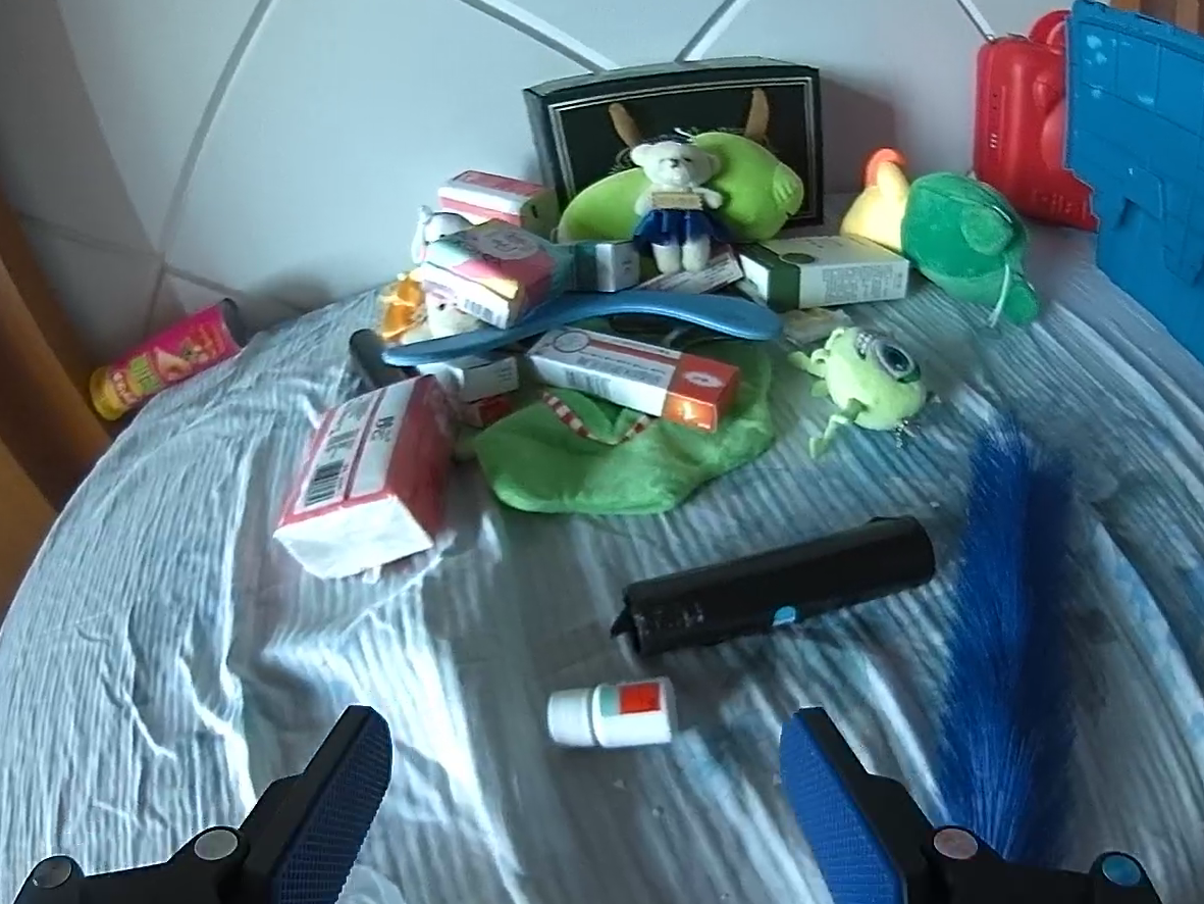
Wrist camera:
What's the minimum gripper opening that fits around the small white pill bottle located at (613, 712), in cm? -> Roughly 2.7cm.
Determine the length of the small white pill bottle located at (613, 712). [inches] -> My estimate is 2.1in.
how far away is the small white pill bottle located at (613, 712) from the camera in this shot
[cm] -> Roughly 24.6cm.
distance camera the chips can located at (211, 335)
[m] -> 0.577m, roughly.
